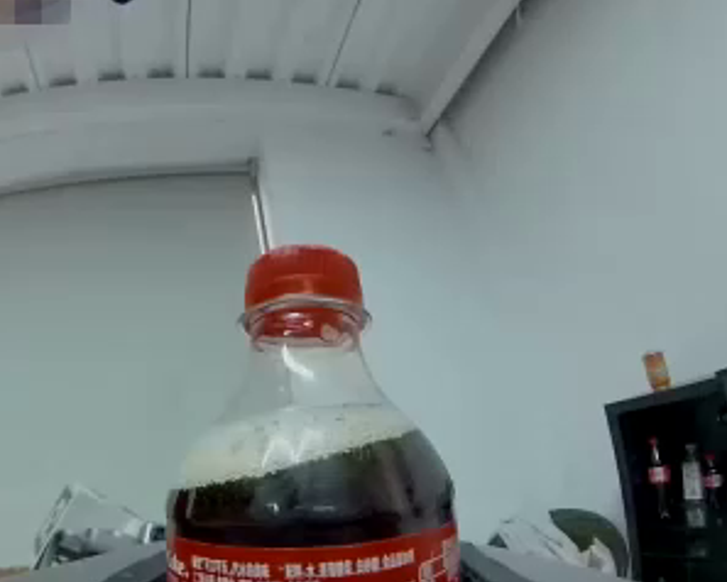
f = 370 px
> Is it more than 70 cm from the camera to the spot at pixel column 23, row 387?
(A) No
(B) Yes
B
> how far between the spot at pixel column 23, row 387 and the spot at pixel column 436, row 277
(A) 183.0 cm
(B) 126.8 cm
A
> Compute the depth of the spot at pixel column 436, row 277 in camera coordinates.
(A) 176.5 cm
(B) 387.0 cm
A
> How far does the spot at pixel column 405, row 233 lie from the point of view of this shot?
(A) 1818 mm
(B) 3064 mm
A
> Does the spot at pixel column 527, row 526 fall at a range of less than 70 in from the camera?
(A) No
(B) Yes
B
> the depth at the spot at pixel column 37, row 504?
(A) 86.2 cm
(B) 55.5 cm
A
